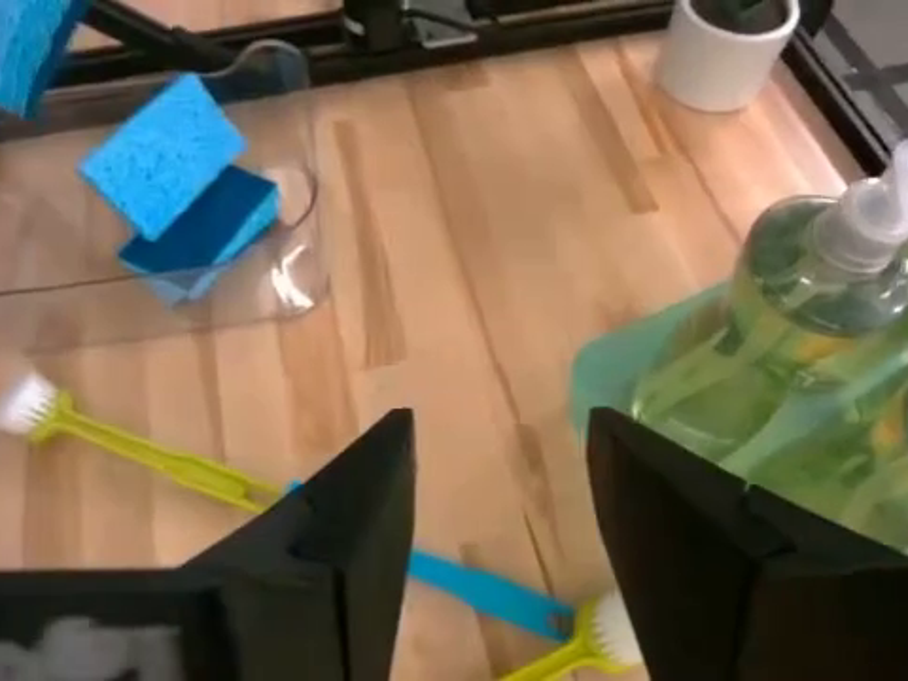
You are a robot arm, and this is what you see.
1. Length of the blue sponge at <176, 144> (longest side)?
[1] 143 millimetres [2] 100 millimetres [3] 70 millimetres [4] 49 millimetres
2
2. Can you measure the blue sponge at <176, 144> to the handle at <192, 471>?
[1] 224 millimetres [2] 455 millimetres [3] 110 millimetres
1
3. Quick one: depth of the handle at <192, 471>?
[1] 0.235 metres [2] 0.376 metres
2
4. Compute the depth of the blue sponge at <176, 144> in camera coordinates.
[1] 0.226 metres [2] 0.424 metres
2
